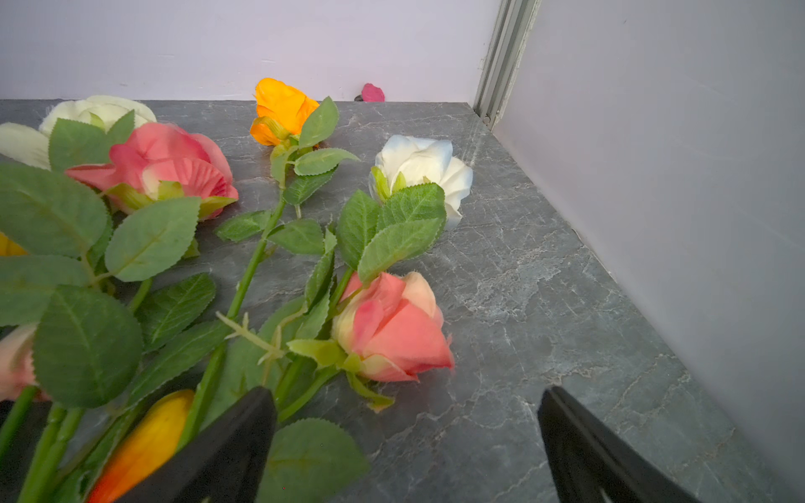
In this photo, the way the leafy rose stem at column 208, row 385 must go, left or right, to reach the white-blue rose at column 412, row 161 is right.
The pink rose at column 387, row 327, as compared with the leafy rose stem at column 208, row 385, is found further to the right in the image.
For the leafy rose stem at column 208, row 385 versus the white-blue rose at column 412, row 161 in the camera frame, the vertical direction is down.
